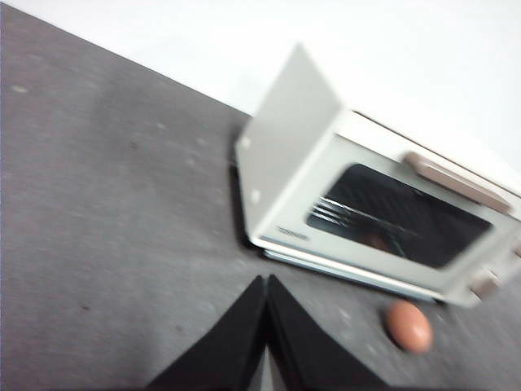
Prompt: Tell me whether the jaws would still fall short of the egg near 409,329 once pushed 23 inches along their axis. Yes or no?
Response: No

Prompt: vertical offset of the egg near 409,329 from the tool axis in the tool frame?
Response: Down by 8.7 inches

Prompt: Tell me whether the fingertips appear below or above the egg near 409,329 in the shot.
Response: Above

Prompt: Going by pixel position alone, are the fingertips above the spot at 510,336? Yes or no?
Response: Yes

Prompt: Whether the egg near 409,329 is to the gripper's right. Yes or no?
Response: Yes

